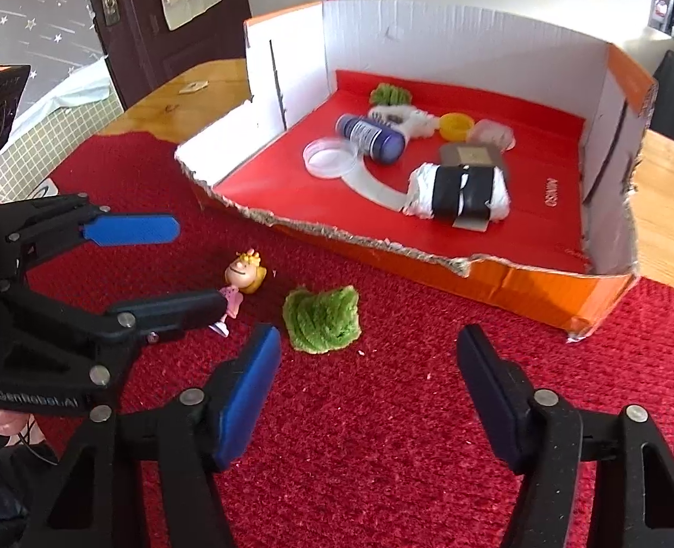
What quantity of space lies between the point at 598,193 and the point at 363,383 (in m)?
0.19

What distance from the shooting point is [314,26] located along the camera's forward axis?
261 mm

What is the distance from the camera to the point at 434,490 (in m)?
0.11

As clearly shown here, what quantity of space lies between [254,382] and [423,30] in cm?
30.3

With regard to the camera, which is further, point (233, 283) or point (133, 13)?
point (133, 13)

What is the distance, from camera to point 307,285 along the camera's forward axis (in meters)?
0.18

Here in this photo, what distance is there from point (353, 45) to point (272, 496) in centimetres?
36.0

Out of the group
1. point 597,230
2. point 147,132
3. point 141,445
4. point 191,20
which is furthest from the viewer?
point 191,20

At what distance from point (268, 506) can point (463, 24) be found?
1.167 ft

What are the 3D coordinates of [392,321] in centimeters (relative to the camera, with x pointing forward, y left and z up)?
(16.6, -2.8, -2.4)

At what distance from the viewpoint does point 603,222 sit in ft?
0.49

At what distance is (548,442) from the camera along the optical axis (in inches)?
2.18

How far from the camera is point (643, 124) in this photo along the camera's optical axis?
3.99 inches

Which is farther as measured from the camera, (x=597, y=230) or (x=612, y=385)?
(x=597, y=230)

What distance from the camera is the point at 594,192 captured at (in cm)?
18.2

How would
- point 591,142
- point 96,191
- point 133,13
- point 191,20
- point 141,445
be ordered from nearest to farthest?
point 141,445
point 591,142
point 96,191
point 133,13
point 191,20

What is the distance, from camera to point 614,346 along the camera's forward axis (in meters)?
0.13

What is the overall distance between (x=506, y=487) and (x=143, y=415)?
0.14 m

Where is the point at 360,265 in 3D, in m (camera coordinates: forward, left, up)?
(0.189, -0.013, 0.005)

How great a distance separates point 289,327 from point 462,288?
0.278 ft

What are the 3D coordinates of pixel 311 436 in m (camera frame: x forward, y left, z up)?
(0.136, 0.012, -0.072)

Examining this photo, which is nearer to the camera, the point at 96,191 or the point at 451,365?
the point at 451,365

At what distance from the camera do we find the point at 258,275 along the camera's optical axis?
0.18m
